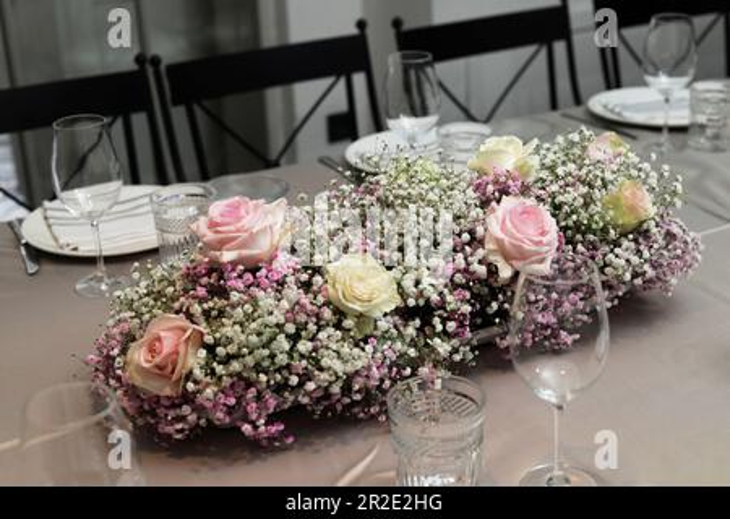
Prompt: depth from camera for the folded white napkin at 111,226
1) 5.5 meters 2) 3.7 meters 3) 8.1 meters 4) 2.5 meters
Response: 4

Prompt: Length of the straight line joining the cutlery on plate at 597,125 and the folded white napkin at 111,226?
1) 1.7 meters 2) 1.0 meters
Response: 2

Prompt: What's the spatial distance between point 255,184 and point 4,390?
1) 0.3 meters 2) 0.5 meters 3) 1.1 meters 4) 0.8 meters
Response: 4

